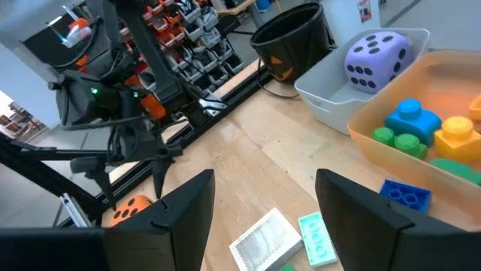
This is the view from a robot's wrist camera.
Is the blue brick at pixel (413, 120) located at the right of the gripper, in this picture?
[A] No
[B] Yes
B
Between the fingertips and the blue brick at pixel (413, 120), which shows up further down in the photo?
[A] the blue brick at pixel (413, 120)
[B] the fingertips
B
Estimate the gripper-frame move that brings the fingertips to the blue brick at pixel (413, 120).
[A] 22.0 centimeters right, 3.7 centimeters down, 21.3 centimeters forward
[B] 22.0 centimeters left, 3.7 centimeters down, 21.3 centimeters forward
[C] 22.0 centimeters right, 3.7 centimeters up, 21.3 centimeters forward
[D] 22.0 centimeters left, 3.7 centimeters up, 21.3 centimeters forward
A
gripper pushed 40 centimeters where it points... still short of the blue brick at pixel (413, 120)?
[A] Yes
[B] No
B
